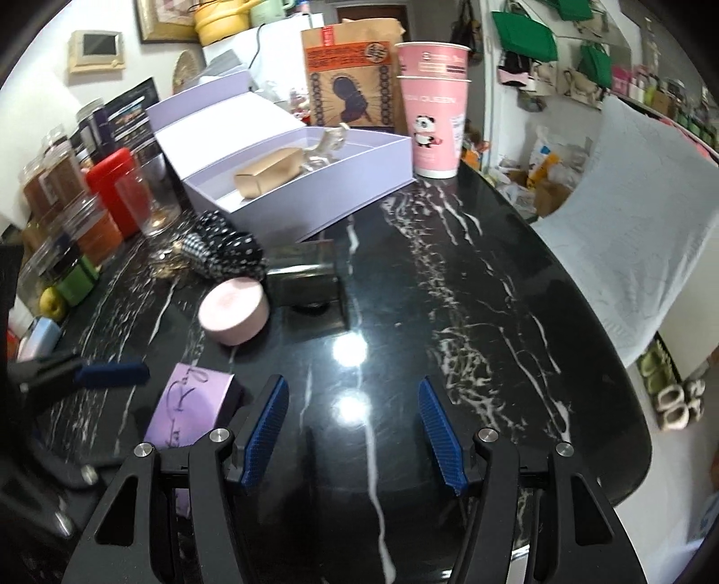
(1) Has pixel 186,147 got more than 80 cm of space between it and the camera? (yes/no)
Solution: No
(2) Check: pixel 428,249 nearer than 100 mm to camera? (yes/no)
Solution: No
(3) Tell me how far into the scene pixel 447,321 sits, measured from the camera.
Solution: I'd estimate 17.0 cm.
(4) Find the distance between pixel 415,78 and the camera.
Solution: The camera is 21.8 cm from pixel 415,78.
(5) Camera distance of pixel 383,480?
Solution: The depth is 11.3 cm.
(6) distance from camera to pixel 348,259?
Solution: Estimated at 22.3 cm.
